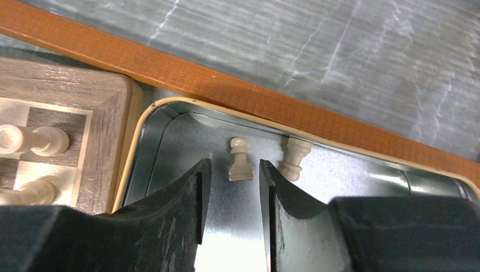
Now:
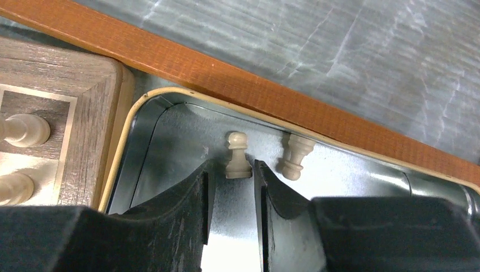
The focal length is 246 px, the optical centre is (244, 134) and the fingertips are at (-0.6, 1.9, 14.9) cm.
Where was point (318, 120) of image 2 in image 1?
[313, 123]
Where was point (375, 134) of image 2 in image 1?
[369, 134]
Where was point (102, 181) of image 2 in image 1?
[115, 185]
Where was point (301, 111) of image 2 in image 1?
[297, 115]
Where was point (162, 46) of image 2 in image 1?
[167, 62]
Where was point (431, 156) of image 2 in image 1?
[426, 153]
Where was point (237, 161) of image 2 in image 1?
[239, 164]
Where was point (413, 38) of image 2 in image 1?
[402, 43]
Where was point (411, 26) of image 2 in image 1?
[399, 33]
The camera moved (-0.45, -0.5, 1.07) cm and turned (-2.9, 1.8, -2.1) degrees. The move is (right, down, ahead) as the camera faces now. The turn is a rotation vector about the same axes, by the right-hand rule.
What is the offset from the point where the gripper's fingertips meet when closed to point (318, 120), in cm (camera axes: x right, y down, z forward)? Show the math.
Match in image 1: (313, 123)
Lens distortion: small
Without the rotation = (313, 123) rotated by (2.9, -1.8, 2.1) degrees = (306, 113)
Parallax in x = 306 − 318 = -12 px
Pixels from centre = 306 − 244 = 62 px
Depth = (focal length × move right − pixels from centre × move ahead) ÷ parallax = (246 × (-0.45) − 62 × 1.07) ÷ (-12) = (-110.7 − 66.34) ÷ (-12) = -177.04 ÷ (-12) = 14.8 cm
Right of the camera = (x − centre x) × depth ÷ focal length = (318 − 244) × 14.8 ÷ 246 = 4.5 cm
Down from the camera = (y − centre y) × depth ÷ focal length = (120 − 134) × 14.8 ÷ 246 = -0.8 cm
Offset = (right, down, depth) − fingertips = (4.5, -0.8, 14.8) − (-0.6, 1.9, 14.9) = (5.1, -2.7, -0.1) cm
Would the fingertips close on that exact spot? no
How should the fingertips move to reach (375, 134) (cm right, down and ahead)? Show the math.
Match in image 1: (369, 134)
Lens distortion: small
Without the rotation = (369, 134) rotated by (2.9, -1.8, 2.1) degrees = (360, 126)
Parallax in x = 360 − 375 = -15 px
Pixels from centre = 360 − 244 = 116 px
Depth = (focal length × move right − pixels from centre × move ahead) ÷ parallax = (246 × (-0.45) − 116 × 1.07) ÷ (-15) = (-110.7 − 124.12) ÷ (-15) = -234.82 ÷ (-15) = 15.7 cm
Right of the camera = (x − centre x) × depth ÷ focal length = (375 − 244) × 15.7 ÷ 246 = 8.4 cm
Down from the camera = (y − centre y) × depth ÷ focal length = (134 − 134) × 15.7 ÷ 246 = 0.0 cm
Offset = (right, down, depth) − fingertips = (8.4, 0.0, 15.7) − (-0.6, 1.9, 14.9) = (9.0, -1.9, 0.8) cm
Would the fingertips close on that exact spot? no
